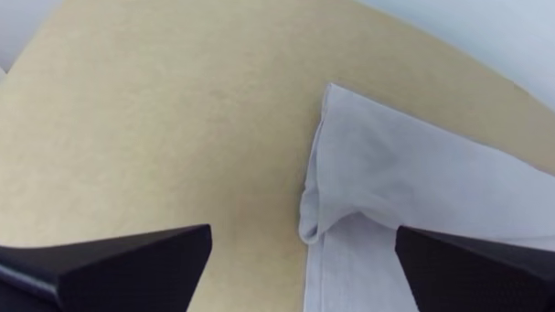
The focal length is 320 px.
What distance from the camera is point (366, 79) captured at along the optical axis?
0.281 metres

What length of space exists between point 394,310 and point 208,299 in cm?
12.3

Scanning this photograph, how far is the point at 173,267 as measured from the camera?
8.0cm

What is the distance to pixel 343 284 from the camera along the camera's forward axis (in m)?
0.190

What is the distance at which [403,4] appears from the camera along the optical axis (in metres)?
0.350

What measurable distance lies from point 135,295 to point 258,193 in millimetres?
144

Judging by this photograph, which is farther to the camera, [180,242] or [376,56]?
[376,56]

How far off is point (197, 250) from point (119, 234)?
101mm

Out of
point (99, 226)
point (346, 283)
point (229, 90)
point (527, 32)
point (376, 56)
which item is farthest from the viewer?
point (527, 32)

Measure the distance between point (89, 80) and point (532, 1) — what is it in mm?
515

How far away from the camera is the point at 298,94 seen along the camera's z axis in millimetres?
250

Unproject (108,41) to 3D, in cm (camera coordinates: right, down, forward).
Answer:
(-14.3, -9.4, 22.4)

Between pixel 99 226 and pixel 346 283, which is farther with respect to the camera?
pixel 346 283

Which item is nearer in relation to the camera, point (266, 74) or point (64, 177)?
point (64, 177)

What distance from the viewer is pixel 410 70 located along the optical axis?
30.8 centimetres

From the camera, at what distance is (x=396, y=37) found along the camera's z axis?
0.331 metres

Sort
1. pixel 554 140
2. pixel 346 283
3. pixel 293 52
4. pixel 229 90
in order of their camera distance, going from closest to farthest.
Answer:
pixel 346 283, pixel 229 90, pixel 293 52, pixel 554 140

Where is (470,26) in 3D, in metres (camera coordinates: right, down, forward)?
(0.266, -0.183, 0.355)

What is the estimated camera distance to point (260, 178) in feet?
0.687

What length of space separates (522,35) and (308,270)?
450 mm

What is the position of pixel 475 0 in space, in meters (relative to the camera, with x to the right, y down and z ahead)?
(0.254, -0.205, 0.316)

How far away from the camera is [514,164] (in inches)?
11.57

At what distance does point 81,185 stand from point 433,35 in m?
0.441
